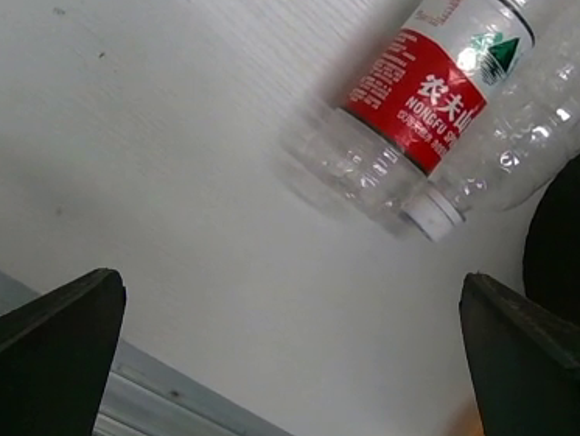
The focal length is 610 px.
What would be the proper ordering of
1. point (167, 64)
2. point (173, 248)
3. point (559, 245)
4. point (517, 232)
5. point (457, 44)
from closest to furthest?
point (457, 44) < point (167, 64) < point (173, 248) < point (559, 245) < point (517, 232)

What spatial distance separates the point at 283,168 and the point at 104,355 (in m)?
0.227

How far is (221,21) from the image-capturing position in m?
0.323

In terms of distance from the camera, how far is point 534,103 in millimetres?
357

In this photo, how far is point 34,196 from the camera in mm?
331

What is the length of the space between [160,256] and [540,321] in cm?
27.8

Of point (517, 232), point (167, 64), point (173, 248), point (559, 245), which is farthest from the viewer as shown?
point (517, 232)

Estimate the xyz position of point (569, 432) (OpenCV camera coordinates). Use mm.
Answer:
(40, 31, 85)

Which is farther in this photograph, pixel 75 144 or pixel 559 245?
pixel 559 245

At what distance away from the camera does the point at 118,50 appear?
317mm

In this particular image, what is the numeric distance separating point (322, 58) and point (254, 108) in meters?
0.048

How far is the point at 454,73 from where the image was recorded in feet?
0.978

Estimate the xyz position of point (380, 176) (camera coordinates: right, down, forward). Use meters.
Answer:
(0.046, -0.021, 0.312)

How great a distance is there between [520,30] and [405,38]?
0.057m

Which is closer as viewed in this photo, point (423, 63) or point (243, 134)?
point (423, 63)

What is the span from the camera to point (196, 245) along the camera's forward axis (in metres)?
0.360

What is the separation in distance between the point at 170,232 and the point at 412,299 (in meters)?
0.167

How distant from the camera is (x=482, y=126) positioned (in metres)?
0.351

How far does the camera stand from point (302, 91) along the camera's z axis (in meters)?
0.346

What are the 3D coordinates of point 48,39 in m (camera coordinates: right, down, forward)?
(-0.120, -0.089, 0.308)

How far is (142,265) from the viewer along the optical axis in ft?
1.170

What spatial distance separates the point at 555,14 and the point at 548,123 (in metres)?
0.058
